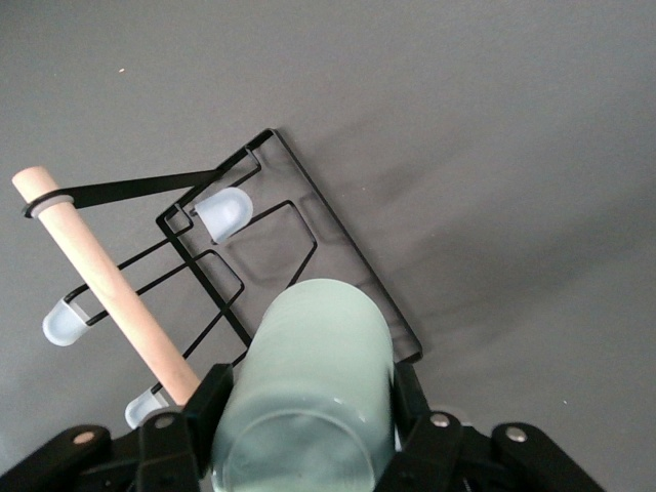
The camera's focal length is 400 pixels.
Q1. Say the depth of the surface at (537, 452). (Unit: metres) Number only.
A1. 0.096

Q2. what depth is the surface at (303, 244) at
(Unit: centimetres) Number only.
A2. 33.7

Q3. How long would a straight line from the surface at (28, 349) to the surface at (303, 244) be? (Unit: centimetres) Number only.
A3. 31.2

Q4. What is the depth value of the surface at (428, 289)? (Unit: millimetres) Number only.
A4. 331

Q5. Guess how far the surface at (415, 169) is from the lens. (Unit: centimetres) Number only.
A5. 31.2

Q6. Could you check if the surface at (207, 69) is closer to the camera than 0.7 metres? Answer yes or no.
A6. Yes

